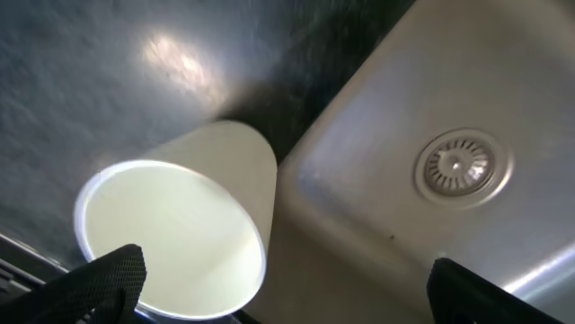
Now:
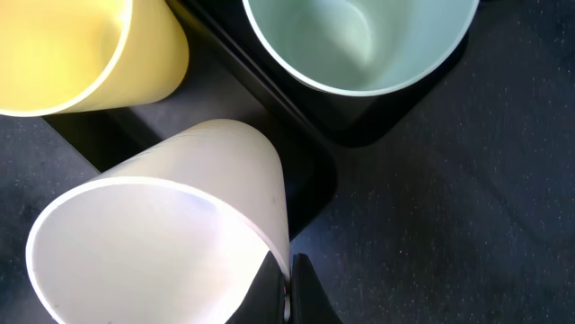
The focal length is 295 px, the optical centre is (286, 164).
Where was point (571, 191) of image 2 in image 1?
out of view
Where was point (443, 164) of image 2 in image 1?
out of view
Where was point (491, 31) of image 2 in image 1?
out of view
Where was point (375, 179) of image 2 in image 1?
out of view
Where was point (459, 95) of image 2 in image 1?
out of view
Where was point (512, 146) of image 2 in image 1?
out of view
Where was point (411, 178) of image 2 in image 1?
out of view
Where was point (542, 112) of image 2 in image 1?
out of view
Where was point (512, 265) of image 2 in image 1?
out of view
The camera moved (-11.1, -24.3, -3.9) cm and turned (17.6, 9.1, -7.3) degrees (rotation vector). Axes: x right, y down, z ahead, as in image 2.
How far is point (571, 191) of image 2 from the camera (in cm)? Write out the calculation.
Same point in image 1: out of view, so can't triangulate
Estimated depth ≈ 17.8 cm
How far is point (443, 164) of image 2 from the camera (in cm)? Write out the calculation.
Same point in image 1: out of view, so can't triangulate
Estimated depth ≈ 17.6 cm
